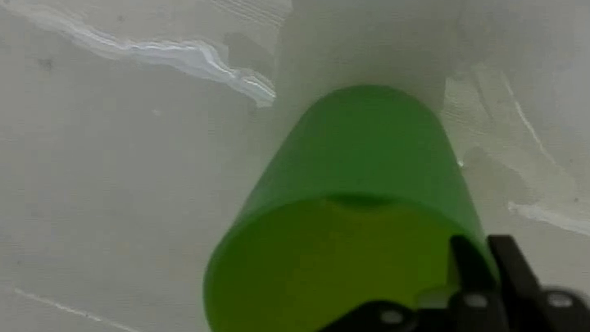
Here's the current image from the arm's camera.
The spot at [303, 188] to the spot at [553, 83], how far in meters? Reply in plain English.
My estimate is 0.114 m.
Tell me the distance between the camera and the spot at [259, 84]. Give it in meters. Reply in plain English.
Looks like 0.212 m.
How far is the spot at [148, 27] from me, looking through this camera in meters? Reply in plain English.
Maybe 0.207 m.
